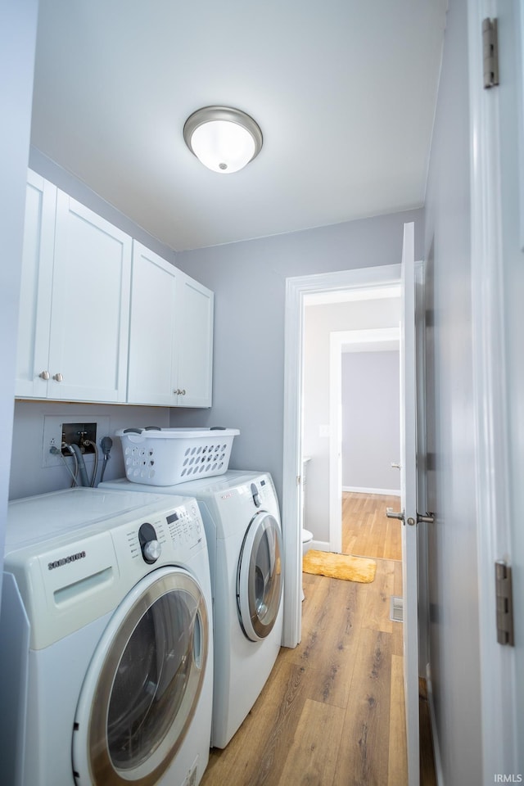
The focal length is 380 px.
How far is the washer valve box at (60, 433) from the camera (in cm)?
175.2
